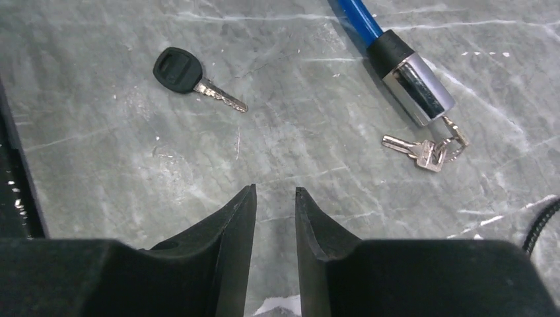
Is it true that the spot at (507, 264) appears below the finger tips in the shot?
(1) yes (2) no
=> (1) yes
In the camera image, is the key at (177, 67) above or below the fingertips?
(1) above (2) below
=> (1) above
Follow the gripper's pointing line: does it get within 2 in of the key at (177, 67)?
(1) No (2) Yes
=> (1) No
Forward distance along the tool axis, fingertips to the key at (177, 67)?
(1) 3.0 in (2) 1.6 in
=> (1) 3.0 in
